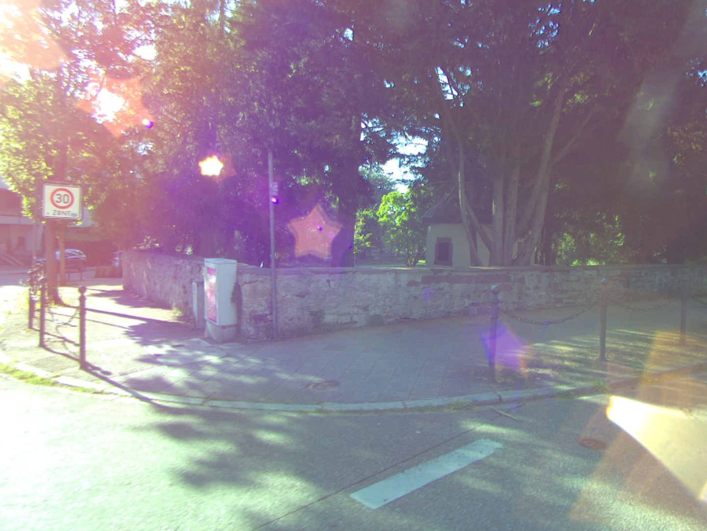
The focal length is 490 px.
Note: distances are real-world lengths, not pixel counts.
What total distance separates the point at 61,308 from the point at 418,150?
33.6 ft

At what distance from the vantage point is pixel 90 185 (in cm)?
1426

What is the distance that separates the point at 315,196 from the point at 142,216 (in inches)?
408

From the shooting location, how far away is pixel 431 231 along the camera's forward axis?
1729 centimetres

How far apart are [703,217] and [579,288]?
9079 millimetres

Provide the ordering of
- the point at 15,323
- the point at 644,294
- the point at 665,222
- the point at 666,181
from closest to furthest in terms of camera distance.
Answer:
1. the point at 15,323
2. the point at 644,294
3. the point at 666,181
4. the point at 665,222

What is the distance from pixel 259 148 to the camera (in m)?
16.9

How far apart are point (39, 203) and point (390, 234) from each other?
4129 cm

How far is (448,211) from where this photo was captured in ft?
47.3

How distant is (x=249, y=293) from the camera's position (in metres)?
7.45

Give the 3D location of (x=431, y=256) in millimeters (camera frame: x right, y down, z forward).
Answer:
(2788, -296, 17223)

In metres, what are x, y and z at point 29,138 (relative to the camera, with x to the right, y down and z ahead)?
(-7.31, -2.75, 11.13)

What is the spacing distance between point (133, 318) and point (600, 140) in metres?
11.6

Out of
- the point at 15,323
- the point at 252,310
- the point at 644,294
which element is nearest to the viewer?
the point at 252,310

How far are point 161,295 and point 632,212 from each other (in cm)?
1699

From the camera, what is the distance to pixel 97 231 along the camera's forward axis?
1582cm

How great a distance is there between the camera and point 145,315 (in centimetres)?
1079

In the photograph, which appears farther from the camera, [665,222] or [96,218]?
[665,222]

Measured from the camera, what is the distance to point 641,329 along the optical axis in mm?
8325

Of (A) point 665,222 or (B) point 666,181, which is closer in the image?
(B) point 666,181

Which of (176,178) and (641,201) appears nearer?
(176,178)

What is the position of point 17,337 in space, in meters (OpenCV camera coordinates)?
(-5.71, 1.17, 8.49)

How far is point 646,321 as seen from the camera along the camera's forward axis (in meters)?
9.03
